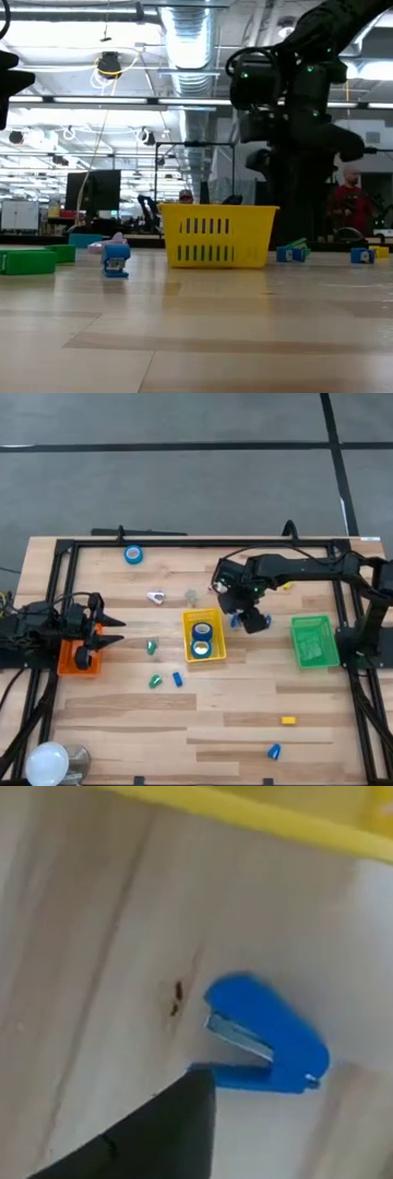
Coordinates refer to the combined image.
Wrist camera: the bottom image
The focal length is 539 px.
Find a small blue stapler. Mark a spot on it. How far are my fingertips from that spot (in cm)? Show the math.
Where the fingertips would meet: at (314, 1091), depth: about 10.9 cm
Small blue stapler: at (266, 1035), depth: about 14.7 cm
Ahead = object depth - fingertip depth = 14.7 - 10.9 = 3.8 cm
Right of the fingertips: about -0.9 cm
Down from the fingertips: about -0.9 cm
Total distance = sqrt(ahead^2 + right^2 + down^2) = sqrt(3.8^2 + (-0.9)^2 + (-0.9)^2) = 4.0 cm
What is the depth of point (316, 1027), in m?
0.160
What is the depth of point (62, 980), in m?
0.157
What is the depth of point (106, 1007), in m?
0.158
